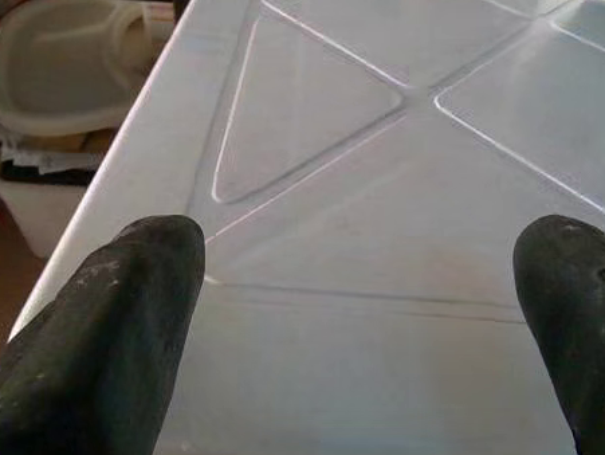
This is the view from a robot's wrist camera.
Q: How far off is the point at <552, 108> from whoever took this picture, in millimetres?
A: 189 mm
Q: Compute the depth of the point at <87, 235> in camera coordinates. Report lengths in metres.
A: 0.130 m
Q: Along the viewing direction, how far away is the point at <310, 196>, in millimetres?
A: 145 mm
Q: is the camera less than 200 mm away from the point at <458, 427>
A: yes
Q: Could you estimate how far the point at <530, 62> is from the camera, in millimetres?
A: 215 mm
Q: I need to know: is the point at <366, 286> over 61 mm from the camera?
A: yes
